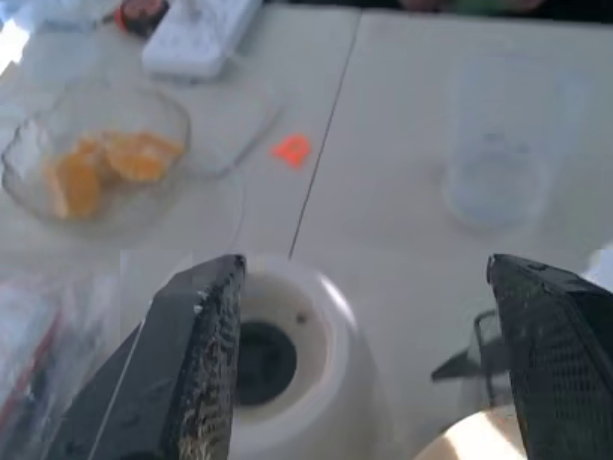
the point at (134, 366) depth value = 0.07m
the point at (41, 32) depth from viewpoint = 0.61m
camera distance difference the point at (221, 166) vs the point at (184, 402) = 0.48m
